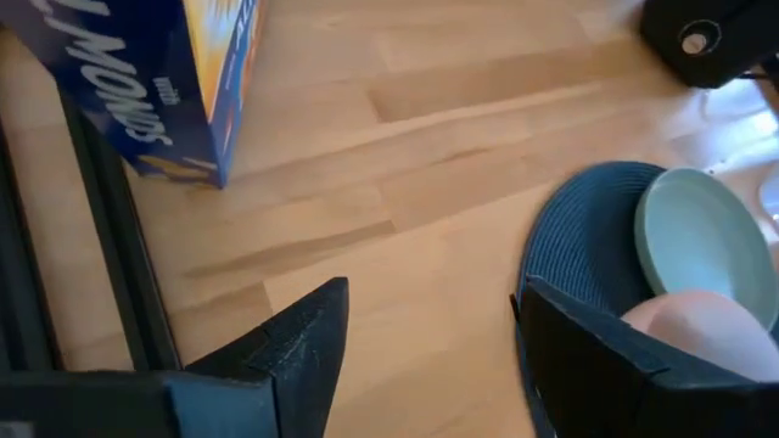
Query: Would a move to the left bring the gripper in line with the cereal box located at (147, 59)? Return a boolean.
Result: true
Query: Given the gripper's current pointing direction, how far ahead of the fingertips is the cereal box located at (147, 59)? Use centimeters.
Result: about 5.2 cm
